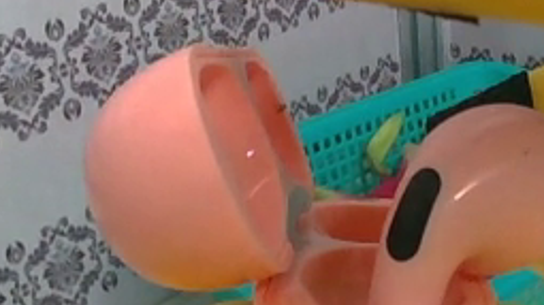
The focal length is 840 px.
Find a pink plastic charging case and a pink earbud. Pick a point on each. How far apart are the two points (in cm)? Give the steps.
Pink plastic charging case: pixel (197, 163), depth ≈ 6.4 cm
Pink earbud: pixel (491, 195), depth ≈ 6.9 cm
Offset in the image plane ≈ 2.3 cm
Depth offset = 6.9 − 6.4 = 0.5 cm
Straight-line distance = √(offset in the image plane² + depth offset²) = √(2.3² + 0.5²) = 2.4 cm
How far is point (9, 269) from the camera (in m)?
0.532
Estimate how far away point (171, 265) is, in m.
0.069
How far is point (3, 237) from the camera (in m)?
0.527
